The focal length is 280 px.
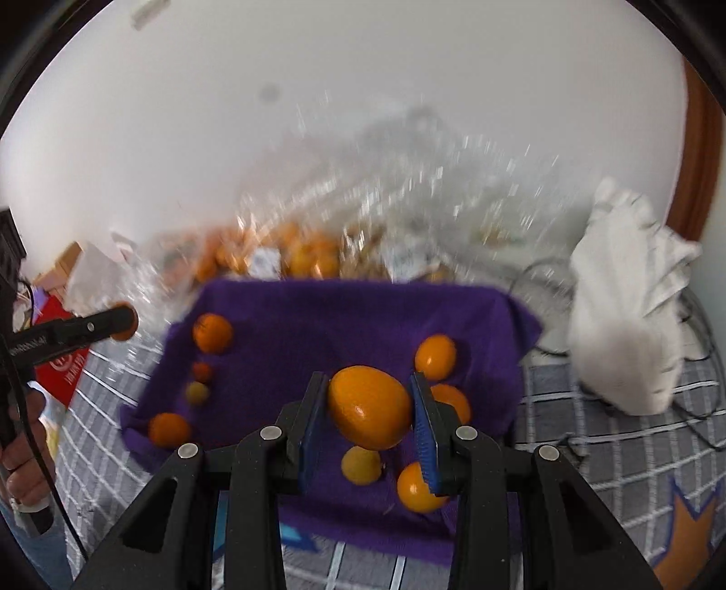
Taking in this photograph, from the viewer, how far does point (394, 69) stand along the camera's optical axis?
233mm

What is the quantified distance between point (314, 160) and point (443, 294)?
225 millimetres

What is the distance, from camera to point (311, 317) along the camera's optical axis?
0.28m

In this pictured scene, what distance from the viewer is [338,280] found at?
0.870 feet

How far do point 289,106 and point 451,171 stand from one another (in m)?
0.22

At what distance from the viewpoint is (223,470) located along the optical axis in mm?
63

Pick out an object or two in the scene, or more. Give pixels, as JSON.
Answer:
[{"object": "red packet", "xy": [59, 363]}, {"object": "white crumpled cloth", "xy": [630, 309]}]

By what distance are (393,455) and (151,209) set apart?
613mm

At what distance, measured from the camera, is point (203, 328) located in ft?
0.82

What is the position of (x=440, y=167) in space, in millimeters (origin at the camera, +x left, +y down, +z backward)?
(-78, -154, -269)

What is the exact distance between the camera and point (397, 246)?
27.9 centimetres

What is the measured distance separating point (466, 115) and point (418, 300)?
9.15 inches

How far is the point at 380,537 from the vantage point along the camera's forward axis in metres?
0.12

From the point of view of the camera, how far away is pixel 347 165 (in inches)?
11.98

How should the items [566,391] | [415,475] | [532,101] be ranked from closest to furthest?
[415,475] < [566,391] < [532,101]

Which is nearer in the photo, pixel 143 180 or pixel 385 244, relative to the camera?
pixel 385 244

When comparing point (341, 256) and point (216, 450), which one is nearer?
point (216, 450)

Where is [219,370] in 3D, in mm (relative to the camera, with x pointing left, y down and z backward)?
(153, 63, -254)
